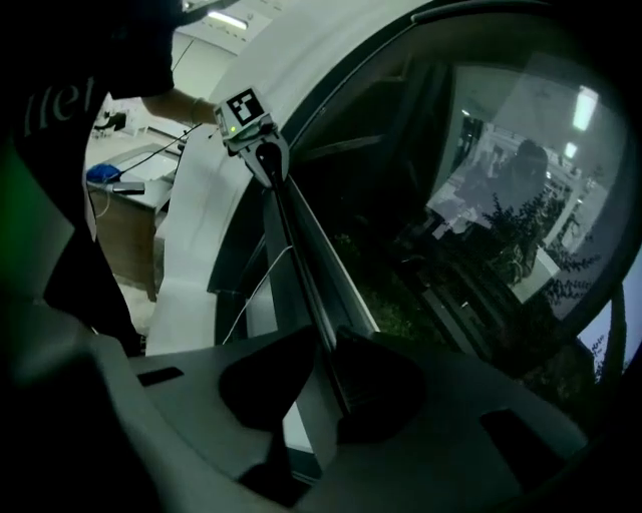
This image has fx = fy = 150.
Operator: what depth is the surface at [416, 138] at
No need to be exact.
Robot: Roughly 43 centimeters.
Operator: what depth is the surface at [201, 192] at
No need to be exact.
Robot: Roughly 41 centimeters.
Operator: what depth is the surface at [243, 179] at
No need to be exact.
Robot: Roughly 44 centimeters.
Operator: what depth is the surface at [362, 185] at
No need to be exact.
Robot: Roughly 51 centimeters.
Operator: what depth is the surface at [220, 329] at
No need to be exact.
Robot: Roughly 57 centimeters.
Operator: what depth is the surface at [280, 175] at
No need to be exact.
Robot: Roughly 29 centimeters.
